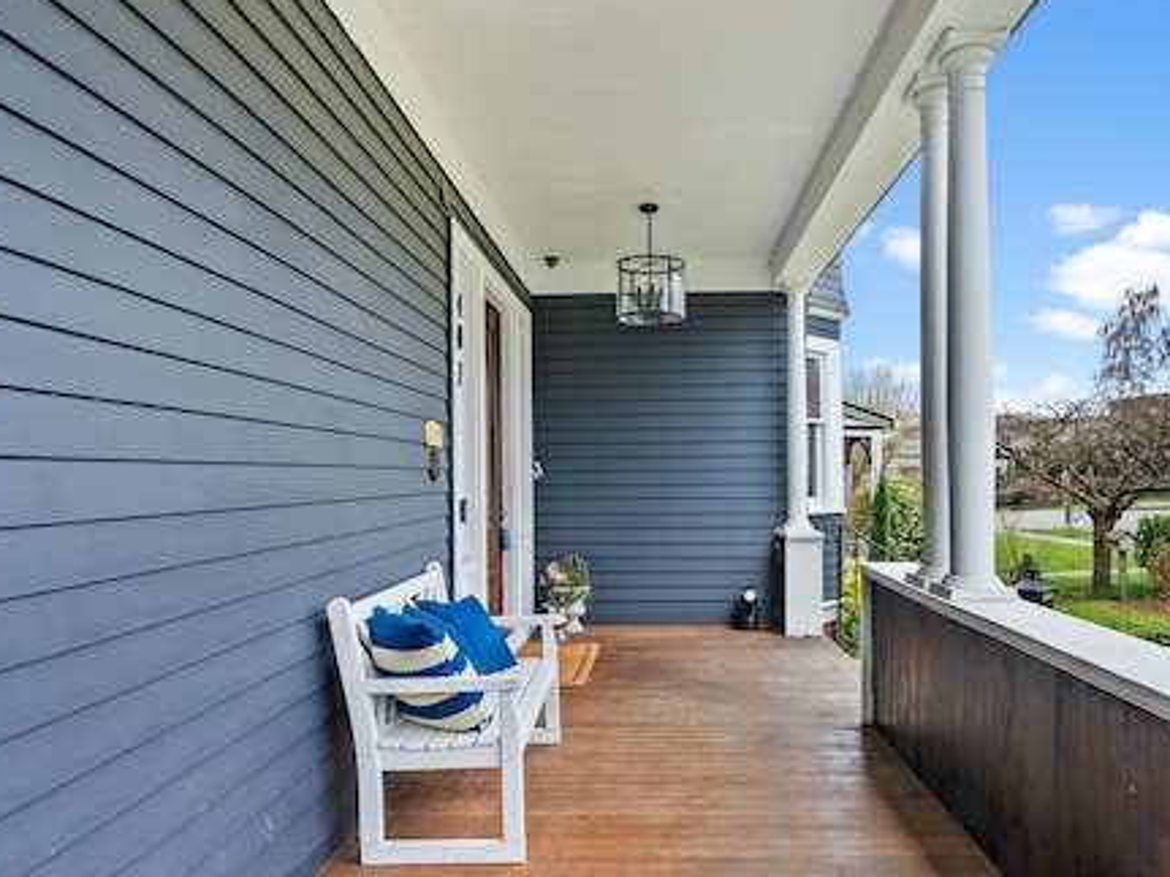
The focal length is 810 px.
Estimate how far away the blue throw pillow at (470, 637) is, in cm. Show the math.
Edges: (432, 599), (500, 672)
Actual size ≈ 36.3 cm
Size in pixels = √((500 − 432)² + (672 − 599)²) = 100 px
Depth = focal length × actual size ÷ size in pixels = 810 × 36.3 ÷ 100 = 294.0 cm
